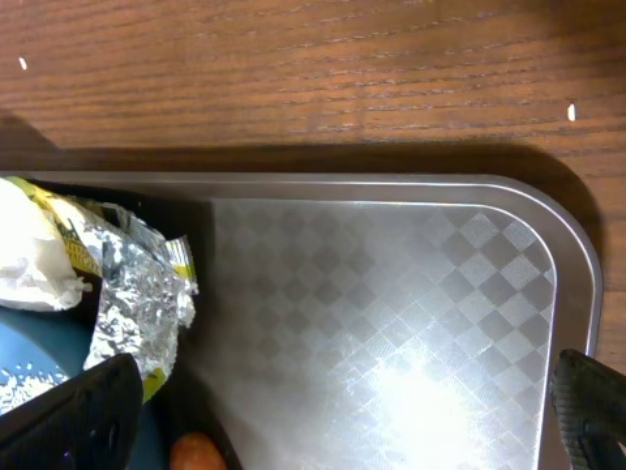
Query: Estimate depth: the point at 454,291.
Result: 0.19 m
Query: Measure the point at 543,261 to the point at 81,75, straight line.
Result: 0.26 m
Query: From the camera, how far is the point at 411,394?
Result: 0.21 m
Query: what is distance between the point at 99,107 and the point at 193,371
Result: 0.16 m
Query: Distance from camera to the point at 99,107: does it exceed 0.1 m?
Result: Yes
Query: distance camera the point at 81,75
Result: 0.24 m
Query: Judge whether the point at 543,261 lies more than 0.3 m away from the camera.
Result: No
